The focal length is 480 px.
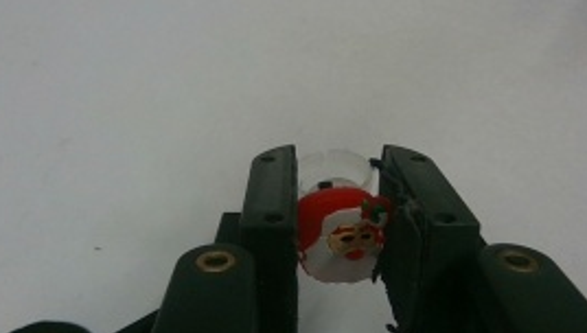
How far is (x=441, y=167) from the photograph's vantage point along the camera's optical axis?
16.1cm

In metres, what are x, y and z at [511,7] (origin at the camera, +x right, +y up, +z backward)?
(0.089, 0.065, -0.195)

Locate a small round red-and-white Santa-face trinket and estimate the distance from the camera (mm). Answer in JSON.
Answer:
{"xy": [338, 239], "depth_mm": 85}

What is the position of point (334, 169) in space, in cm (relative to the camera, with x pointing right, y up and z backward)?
(0.8, -0.1, -9.9)

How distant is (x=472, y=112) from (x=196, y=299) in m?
0.14

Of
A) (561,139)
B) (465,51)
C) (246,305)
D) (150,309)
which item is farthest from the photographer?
(465,51)

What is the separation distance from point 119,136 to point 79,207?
2.9 cm

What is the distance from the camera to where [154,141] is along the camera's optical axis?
6.75 inches

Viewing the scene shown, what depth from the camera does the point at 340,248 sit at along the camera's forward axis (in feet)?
0.28

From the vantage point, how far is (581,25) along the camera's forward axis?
7.42 inches

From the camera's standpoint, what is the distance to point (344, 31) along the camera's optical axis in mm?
193

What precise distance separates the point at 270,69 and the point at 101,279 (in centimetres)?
9.7

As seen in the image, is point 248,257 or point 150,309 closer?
point 248,257

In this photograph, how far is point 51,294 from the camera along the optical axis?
145 mm

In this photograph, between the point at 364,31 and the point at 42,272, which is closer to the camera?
the point at 42,272

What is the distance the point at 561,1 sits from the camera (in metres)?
0.20

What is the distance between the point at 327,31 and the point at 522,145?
0.282 ft

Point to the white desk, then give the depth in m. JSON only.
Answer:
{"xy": [49, 73], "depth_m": 0.190}

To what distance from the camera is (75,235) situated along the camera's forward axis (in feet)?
0.51
